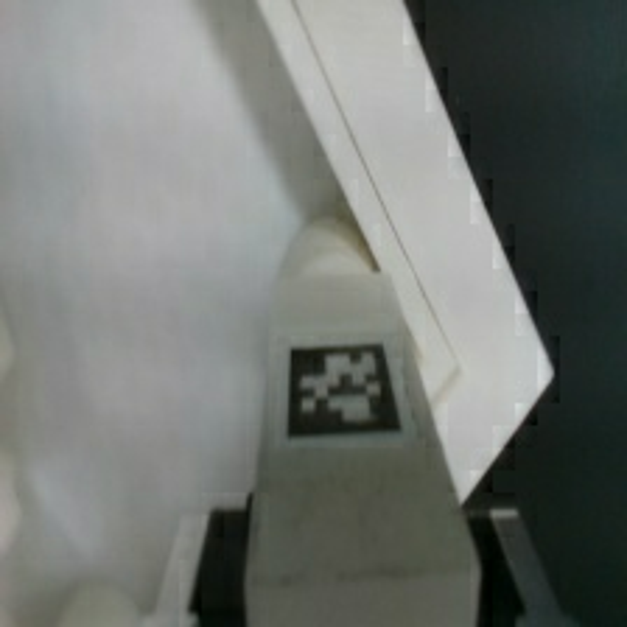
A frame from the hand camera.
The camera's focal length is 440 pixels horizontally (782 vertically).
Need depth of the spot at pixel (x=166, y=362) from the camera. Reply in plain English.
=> From the viewpoint of this photo, the spot at pixel (x=166, y=362) is 150 mm away.
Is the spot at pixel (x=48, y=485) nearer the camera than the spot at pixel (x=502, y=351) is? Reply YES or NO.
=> NO
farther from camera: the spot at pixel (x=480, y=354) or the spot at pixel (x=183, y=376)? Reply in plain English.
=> Of the two, the spot at pixel (x=480, y=354) and the spot at pixel (x=183, y=376), the farther is the spot at pixel (x=183, y=376).
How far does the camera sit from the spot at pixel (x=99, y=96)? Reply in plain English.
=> From the lens, the spot at pixel (x=99, y=96) is about 133 mm away.
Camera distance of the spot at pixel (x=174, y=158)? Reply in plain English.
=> In camera coordinates, the spot at pixel (x=174, y=158) has a depth of 137 mm.
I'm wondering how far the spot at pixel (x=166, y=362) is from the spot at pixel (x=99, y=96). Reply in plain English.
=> Taking depth into account, the spot at pixel (x=99, y=96) and the spot at pixel (x=166, y=362) are 51 mm apart.
